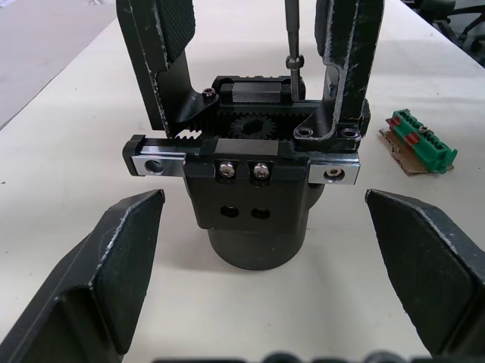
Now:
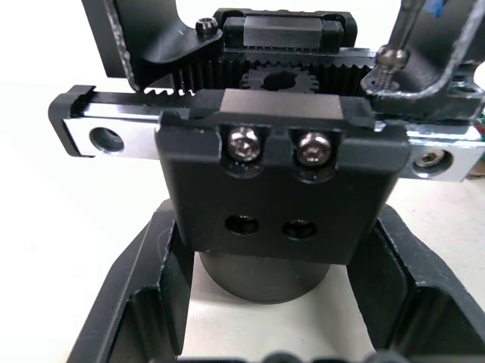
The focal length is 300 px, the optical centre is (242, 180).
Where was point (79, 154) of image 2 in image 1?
[137, 175]
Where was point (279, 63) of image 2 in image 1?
[254, 114]
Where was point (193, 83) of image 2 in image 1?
[202, 128]
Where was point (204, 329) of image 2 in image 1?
[214, 288]
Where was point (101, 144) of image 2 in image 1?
[150, 168]
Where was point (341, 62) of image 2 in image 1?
[293, 112]
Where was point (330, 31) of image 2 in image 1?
[285, 92]
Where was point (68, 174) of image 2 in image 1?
[109, 187]
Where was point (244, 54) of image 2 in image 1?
[233, 108]
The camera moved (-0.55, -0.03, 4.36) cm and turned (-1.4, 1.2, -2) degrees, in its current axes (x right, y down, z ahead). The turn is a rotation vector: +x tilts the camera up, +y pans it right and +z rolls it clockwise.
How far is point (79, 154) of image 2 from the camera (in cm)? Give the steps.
Match in image 1: (137, 175)
Lens distortion: small
Without the rotation = (137, 175) rotated by (1.4, -1.2, 2) degrees = (130, 164)
Disparity in x = 130 − 79 = 51 px
Pixels from centre = 130 − 242 = -112 px
Depth = (focal length × move right − pixels from centre × move ahead) ÷ disparity = (300 × (-0.55) − (-112) × 4.36) ÷ 51 = (-165 − (-488.32)) ÷ 51 = 323.32 ÷ 51 = 6.3 cm
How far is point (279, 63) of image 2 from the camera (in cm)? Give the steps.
Match in image 1: (254, 114)
Lens distortion: small
Without the rotation = (254, 114) rotated by (1.4, -1.2, 2) degrees = (250, 107)
Disparity in y = 107 − 63 = 44 px
Pixels from centre = 107 − 180 = -73 px
Depth = (focal length × move down − pixels from centre × move ahead) ÷ disparity = (300 × (-0.03) − (-73) × 4.36) ÷ 44 = (-9 − (-318.28)) ÷ 44 = 309.28 ÷ 44 = 7.0 cm
